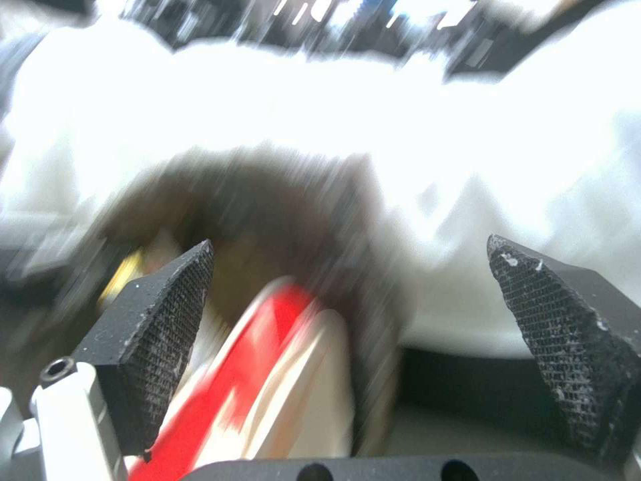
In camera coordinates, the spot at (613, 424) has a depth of 7 cm.
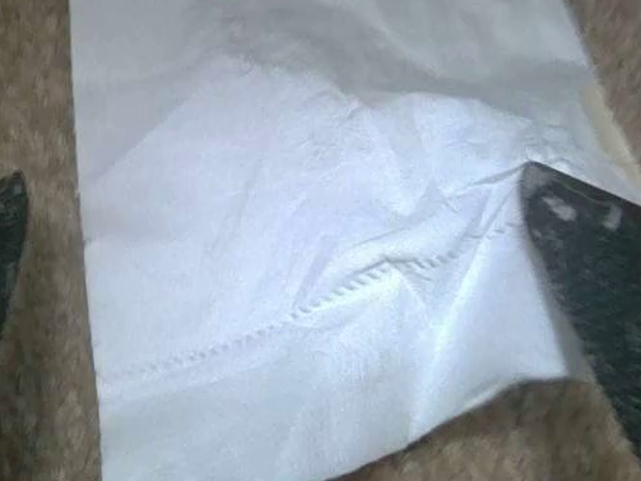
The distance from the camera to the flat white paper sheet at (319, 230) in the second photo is 13 cm.
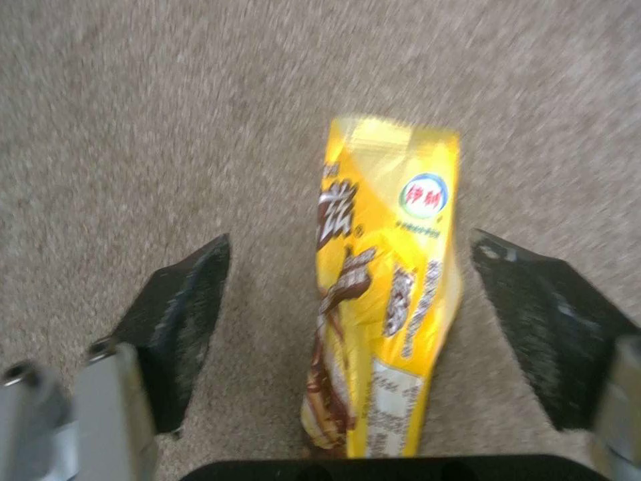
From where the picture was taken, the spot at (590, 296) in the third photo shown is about 8 cm away.
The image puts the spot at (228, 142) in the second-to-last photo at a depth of 13 cm.
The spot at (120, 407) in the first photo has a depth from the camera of 7 cm.
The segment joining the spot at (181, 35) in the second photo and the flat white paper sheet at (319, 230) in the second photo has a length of 5 cm.
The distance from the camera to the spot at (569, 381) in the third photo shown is 8 cm.
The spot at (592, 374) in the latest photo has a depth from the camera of 8 cm.
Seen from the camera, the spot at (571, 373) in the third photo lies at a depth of 8 cm.
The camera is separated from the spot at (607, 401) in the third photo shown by 7 cm.
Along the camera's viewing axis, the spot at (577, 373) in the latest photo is 8 cm out.
